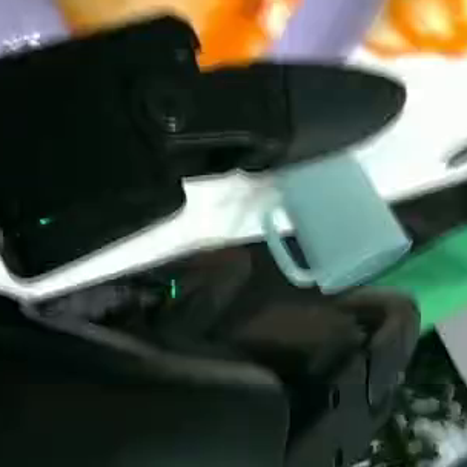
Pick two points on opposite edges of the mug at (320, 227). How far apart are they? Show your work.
Real size: about 9.3 cm
Edges: (273, 258), (377, 192)
Size in pixels = sqrt((377 - 273)^2 + (258 - 192)^2) = 123 px
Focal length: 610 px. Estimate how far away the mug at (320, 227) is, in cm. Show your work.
Distance = focal length * real size / size in pixels = 610 * 9.3 / 123 = 46.1 cm
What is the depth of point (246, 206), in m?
0.51
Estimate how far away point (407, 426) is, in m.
4.34
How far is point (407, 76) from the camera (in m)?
0.41
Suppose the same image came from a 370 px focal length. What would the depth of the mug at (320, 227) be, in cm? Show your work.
Distance = focal length * real size / size in pixels = 370 * 9.3 / 123 = 28.0 cm
